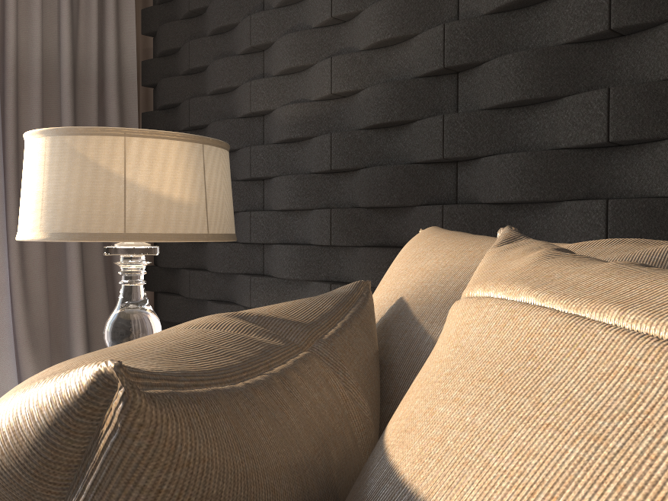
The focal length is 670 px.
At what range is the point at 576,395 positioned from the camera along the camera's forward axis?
0.25 m

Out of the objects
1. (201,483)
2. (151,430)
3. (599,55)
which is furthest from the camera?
(599,55)

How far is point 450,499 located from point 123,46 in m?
2.81

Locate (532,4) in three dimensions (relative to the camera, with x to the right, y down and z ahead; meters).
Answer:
(0.40, -0.50, 1.32)

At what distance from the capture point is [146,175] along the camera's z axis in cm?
139

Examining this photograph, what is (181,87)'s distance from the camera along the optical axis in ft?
8.15

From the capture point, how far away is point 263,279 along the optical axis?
6.76 feet

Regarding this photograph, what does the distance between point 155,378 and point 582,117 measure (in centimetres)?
112

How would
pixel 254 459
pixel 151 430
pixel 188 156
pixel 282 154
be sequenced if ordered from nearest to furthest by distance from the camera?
pixel 151 430 → pixel 254 459 → pixel 188 156 → pixel 282 154

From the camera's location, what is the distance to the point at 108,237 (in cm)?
137

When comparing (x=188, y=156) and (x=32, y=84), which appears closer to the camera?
(x=188, y=156)

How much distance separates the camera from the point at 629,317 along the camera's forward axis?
28 cm

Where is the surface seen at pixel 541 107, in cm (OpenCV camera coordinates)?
(41, -28, 130)

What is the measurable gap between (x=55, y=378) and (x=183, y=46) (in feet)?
7.74

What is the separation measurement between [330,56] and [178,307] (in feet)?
3.76

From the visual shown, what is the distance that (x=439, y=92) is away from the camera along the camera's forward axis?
1.52 metres

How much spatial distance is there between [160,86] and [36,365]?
109 centimetres

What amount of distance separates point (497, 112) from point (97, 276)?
180 cm

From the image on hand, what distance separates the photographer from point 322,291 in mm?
1822

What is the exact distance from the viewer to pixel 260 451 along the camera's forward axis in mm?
296

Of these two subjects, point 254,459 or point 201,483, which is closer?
point 201,483

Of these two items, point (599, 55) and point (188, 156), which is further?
point (188, 156)

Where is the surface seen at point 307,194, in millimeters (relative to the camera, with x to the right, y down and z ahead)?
(-72, -156, 1882)
